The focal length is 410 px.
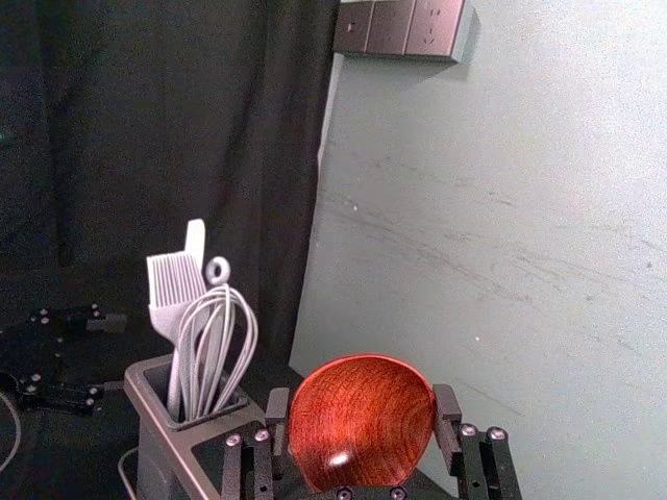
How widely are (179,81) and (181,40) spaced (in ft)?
0.224

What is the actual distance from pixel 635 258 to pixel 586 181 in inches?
4.89

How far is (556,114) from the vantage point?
0.599 meters

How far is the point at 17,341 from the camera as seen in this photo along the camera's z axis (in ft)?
1.125

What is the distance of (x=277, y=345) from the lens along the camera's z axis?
3.408ft

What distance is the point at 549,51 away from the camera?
0.594 meters

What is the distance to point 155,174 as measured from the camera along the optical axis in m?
0.777

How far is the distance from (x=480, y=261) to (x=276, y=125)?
48.7 centimetres

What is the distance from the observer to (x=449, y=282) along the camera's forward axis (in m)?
0.749

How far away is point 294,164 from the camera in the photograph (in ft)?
2.925

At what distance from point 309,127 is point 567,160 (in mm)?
495

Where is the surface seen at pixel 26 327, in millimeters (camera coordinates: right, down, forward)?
(-268, 67, 356)

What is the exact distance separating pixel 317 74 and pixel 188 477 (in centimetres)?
78.5

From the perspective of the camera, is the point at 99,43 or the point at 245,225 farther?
the point at 245,225

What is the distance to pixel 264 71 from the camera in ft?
2.639

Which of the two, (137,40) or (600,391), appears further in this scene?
(137,40)

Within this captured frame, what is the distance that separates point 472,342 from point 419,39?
53.3 centimetres

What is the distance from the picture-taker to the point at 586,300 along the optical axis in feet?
1.974

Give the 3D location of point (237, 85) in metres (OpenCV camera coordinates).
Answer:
(-0.183, -0.317, 0.783)

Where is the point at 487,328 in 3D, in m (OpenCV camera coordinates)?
(0.267, 0.135, 0.709)

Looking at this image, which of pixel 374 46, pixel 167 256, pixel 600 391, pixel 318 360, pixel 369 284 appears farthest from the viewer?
pixel 318 360

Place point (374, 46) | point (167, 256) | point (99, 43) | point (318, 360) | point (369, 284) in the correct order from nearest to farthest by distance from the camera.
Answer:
point (167, 256) → point (99, 43) → point (374, 46) → point (369, 284) → point (318, 360)
